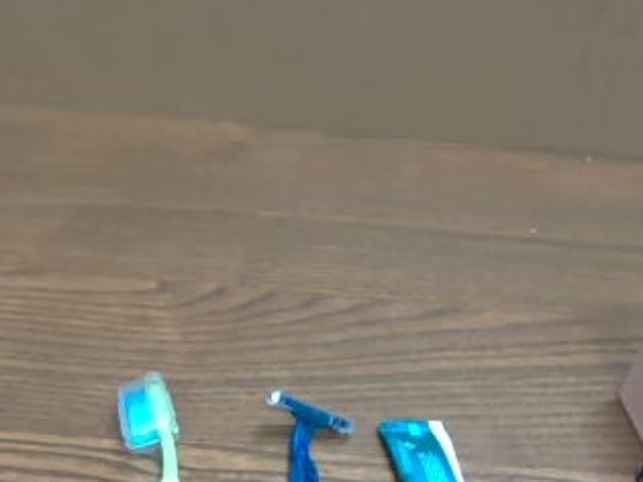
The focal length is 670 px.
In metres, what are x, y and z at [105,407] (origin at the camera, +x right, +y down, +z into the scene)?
(-0.103, 0.079, 0.312)

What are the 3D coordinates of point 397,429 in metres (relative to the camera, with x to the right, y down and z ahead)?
(0.035, 0.088, 0.309)

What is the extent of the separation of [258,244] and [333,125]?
0.672 feet

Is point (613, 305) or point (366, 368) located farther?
point (613, 305)

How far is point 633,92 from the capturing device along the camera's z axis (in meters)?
0.594

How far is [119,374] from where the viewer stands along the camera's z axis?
0.331m

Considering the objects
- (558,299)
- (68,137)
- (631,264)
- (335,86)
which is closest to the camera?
(558,299)

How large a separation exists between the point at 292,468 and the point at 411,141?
387 millimetres

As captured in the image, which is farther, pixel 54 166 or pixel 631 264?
pixel 54 166

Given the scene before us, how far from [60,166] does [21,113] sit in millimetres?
111

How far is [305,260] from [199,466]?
0.568 feet

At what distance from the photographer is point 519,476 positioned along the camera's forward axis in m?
0.303

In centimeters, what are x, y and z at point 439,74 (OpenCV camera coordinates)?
(10.3, -14.6, 58.5)

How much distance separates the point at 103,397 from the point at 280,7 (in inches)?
14.38

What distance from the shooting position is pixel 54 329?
0.354 m

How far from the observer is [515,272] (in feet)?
1.466

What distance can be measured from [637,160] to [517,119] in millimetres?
126

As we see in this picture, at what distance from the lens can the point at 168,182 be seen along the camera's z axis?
0.503m

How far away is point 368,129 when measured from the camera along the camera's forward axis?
0.613 metres

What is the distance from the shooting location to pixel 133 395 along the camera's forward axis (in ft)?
1.006

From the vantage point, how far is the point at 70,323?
1.177 feet

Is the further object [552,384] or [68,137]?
[68,137]

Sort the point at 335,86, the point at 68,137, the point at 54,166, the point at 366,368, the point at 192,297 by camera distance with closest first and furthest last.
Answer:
the point at 366,368, the point at 192,297, the point at 54,166, the point at 68,137, the point at 335,86
